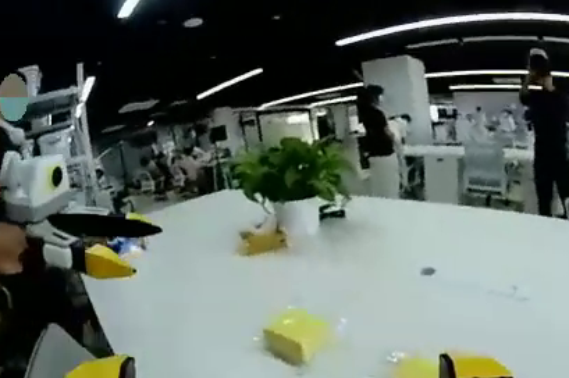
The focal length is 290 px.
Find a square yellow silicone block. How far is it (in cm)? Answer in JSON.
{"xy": [295, 334], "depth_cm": 43.1}
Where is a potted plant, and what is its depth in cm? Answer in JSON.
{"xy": [292, 174], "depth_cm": 80.5}
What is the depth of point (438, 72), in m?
4.914
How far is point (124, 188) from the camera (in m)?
5.385
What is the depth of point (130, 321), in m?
0.580
